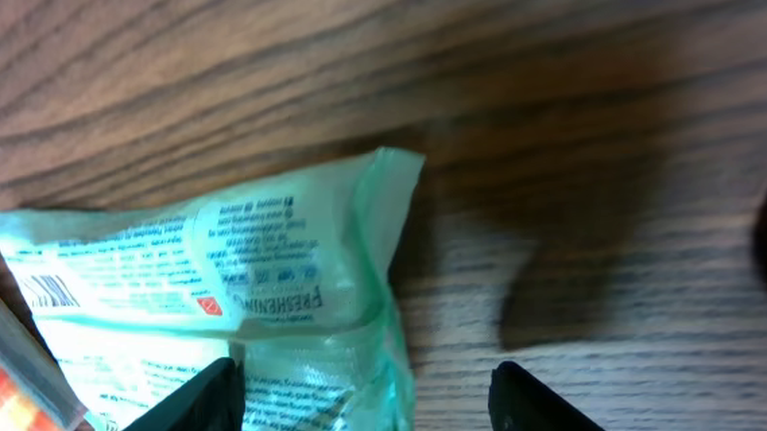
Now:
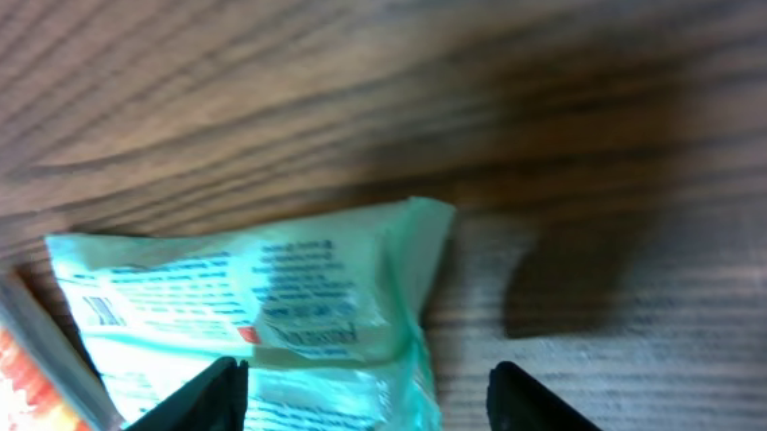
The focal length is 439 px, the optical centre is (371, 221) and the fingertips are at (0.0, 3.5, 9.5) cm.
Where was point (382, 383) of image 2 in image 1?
[351, 349]
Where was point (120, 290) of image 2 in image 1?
[69, 265]
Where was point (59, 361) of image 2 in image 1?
[15, 349]
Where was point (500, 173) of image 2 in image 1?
[472, 124]
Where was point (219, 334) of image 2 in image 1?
[177, 307]
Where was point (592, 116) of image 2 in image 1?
[565, 58]
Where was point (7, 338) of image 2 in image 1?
out of view
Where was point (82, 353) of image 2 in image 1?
[40, 340]
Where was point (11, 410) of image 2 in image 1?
out of view
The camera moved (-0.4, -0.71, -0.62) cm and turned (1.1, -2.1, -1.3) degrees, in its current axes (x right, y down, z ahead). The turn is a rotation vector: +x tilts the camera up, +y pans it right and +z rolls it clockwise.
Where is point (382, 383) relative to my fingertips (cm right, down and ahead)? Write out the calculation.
Same point in image 1: (351, 349)
Lens distortion: small
With the camera's turn undone = (351, 349) rotated by (-1.1, 2.1, 1.3) degrees = (364, 358)
Parallax in y = 358 − 383 = -25 px
Pixels from centre = 358 − 221 = 137 px
Depth = (focal length × move down − pixels from centre × move ahead) ÷ parallax = (439 × (-0.71) − 137 × (-0.62)) ÷ (-25) = (-311.69 − (-84.94)) ÷ (-25) = -226.75 ÷ (-25) = 9.1 cm
Right of the camera = (x − centre x) × depth ÷ focal length = (382 − 371) × 9.1 ÷ 439 = 0.2 cm
Down from the camera = (y − centre y) × depth ÷ focal length = (383 − 221) × 9.1 ÷ 439 = 3.4 cm
Offset = (right, down, depth) − fingertips = (0.2, 3.4, 9.1) − (0.0, 3.5, 9.5) = (0.2, -0.1, -0.4) cm
Between the fingers? yes
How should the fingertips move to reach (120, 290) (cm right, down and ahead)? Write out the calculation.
Same point in image 1: (69, 265)
Lens distortion: small
With the camera's turn undone = (69, 265) rotated by (-1.1, 2.1, 1.3) degrees = (91, 266)
Parallax in x = 91 − 120 = -29 px
Pixels from centre = 91 − 371 = -280 px
Depth = (focal length × move right − pixels from centre × move ahead) ÷ parallax = (439 × (-0.4) − (-280) × (-0.62)) ÷ (-29) = (-175.6 − 173.6) ÷ (-29) = -349.2 ÷ (-29) = 12.0 cm
Right of the camera = (x − centre x) × depth ÷ focal length = (120 − 371) × 12.0 ÷ 439 = -6.9 cm
Down from the camera = (y − centre y) × depth ÷ focal length = (290 − 221) × 12.0 ÷ 439 = 1.9 cm
Offset = (right, down, depth) − fingertips = (-6.9, 1.9, 12.0) − (0.0, 3.5, 9.5) = (-6.9, -1.6, 2.5) cm
Between the fingers? no
